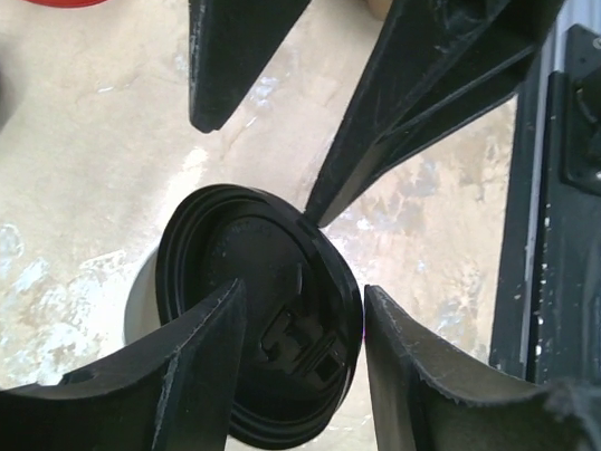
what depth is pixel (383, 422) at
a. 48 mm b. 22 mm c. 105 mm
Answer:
c.
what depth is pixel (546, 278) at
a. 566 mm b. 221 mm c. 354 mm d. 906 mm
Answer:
c.
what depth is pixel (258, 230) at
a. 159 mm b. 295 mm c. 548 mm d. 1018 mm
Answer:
a.
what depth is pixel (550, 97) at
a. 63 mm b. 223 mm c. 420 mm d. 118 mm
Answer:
c.
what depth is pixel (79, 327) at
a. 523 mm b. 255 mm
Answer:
b.
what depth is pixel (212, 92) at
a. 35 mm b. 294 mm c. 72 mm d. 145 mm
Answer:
d.
